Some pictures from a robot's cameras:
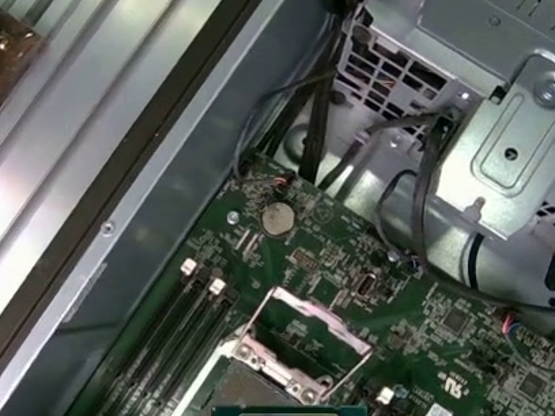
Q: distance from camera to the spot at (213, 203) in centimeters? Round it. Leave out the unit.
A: 33
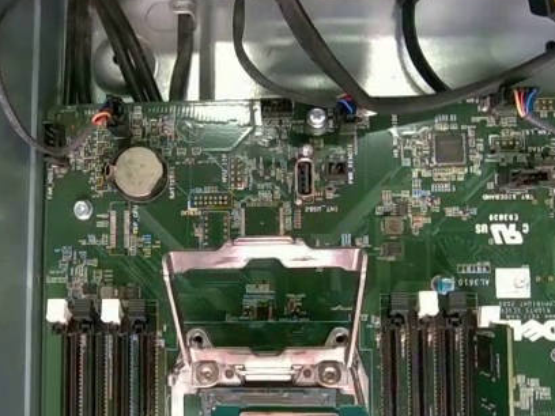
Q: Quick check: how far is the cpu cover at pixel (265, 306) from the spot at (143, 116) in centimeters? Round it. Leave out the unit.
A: 9
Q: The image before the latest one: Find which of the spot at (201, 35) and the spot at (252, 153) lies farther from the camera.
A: spot at (252, 153)
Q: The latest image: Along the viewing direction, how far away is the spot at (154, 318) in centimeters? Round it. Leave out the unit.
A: 21
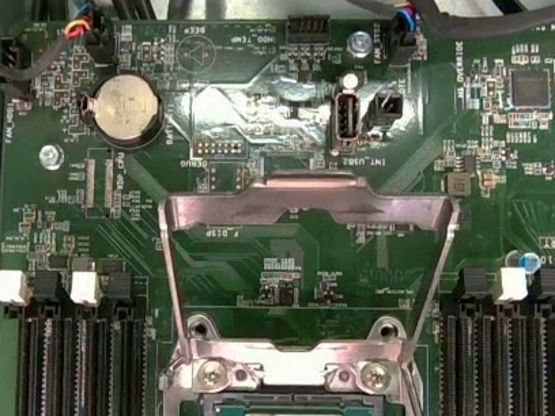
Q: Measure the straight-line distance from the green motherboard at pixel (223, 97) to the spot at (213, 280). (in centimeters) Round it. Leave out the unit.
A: 6
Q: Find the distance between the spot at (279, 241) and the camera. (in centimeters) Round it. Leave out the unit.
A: 16
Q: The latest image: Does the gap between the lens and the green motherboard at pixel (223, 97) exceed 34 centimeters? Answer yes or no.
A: no
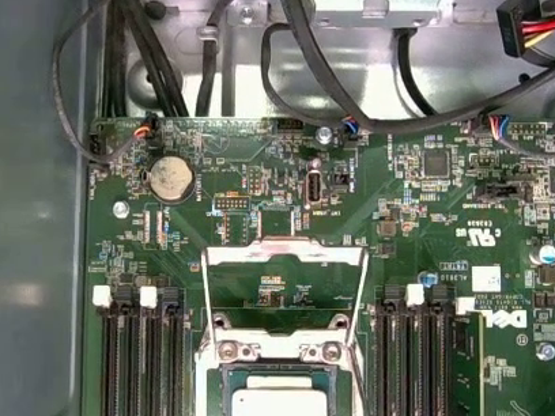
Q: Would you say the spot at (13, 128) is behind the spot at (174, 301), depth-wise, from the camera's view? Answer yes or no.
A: no
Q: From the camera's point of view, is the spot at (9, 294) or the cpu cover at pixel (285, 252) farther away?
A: cpu cover at pixel (285, 252)
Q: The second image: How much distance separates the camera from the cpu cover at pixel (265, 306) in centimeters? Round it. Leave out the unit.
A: 21
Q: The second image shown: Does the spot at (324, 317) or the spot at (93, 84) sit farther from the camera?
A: spot at (93, 84)
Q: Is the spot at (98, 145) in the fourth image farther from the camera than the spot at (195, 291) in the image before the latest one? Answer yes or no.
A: yes
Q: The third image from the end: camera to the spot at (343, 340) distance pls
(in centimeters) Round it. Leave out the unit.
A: 21
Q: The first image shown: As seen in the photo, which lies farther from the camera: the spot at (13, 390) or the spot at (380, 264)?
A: spot at (380, 264)
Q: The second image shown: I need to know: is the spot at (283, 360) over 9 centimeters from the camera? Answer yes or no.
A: yes
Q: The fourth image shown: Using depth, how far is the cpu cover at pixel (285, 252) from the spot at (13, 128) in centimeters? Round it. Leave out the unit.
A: 12
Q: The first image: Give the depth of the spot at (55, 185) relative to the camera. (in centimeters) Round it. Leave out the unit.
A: 36
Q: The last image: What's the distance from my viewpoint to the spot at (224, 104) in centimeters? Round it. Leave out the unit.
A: 27
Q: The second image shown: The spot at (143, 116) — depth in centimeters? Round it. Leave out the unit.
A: 22
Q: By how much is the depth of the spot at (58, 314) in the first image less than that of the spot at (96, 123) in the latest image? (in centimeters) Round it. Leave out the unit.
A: 8
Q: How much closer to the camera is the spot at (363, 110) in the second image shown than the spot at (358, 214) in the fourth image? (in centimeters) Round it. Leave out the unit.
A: 3
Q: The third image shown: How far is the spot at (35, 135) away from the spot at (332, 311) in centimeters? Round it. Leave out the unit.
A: 11
